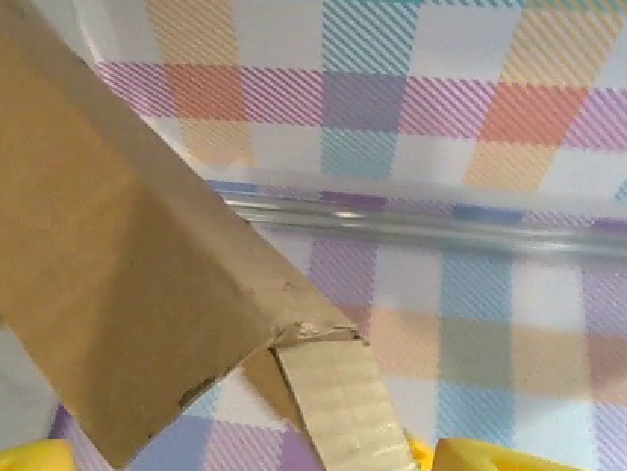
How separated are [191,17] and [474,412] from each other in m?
0.547

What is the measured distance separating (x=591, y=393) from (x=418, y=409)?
0.205 meters

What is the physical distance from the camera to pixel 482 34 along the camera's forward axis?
57.4 cm

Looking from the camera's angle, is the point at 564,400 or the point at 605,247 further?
the point at 605,247

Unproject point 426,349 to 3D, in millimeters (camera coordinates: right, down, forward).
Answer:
(140, 144, 765)

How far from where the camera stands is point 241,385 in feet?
2.416

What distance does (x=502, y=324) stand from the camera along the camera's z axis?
78.3 centimetres

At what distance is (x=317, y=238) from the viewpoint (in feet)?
2.779

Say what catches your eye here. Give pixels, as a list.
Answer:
- creased panel (77, 230)

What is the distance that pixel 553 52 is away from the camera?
0.584 metres

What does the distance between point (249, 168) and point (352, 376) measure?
2.100 ft

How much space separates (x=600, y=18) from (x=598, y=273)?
384 millimetres

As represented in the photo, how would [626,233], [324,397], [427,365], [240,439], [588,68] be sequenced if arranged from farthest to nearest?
[626,233] → [427,365] → [240,439] → [588,68] → [324,397]

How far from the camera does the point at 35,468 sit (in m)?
0.075

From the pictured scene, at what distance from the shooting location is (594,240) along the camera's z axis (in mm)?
819

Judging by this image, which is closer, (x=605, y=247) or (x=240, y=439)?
(x=240, y=439)

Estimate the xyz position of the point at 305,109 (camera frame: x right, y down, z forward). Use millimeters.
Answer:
(-11, -143, 687)

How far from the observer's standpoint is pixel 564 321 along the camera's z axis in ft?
2.576
